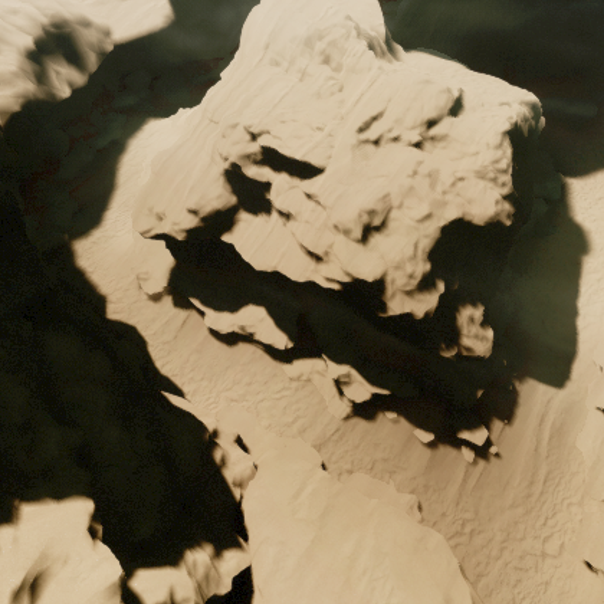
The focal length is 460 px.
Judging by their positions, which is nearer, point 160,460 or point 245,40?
point 160,460

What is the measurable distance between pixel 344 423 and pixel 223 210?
378 inches

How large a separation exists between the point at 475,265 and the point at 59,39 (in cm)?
2626

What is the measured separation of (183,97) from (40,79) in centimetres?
1033

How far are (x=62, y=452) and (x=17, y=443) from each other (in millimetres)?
870

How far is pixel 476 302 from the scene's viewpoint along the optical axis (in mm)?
18203

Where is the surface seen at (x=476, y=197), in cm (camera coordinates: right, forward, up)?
(630, 1811, 377)

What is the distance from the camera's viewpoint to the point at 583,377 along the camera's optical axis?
759 inches

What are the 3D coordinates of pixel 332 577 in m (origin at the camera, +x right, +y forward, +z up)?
(0.69, 10.64, -6.52)

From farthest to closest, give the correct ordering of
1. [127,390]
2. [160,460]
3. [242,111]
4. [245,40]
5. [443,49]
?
1. [443,49]
2. [245,40]
3. [242,111]
4. [127,390]
5. [160,460]

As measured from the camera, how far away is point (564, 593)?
15.2m

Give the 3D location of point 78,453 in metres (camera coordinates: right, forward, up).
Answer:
(-4.82, 9.22, -3.27)

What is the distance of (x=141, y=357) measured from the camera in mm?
18267

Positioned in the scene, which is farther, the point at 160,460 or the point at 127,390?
the point at 127,390

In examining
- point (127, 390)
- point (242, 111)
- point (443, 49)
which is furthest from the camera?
point (443, 49)

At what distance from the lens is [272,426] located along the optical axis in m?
16.7

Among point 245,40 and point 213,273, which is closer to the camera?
point 213,273

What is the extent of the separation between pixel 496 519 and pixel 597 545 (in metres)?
2.95

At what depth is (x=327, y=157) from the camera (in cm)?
1804

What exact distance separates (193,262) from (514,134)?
46.7 ft

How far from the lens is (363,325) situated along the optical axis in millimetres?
18686

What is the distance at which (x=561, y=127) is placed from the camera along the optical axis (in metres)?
30.3

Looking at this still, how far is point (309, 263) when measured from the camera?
680 inches
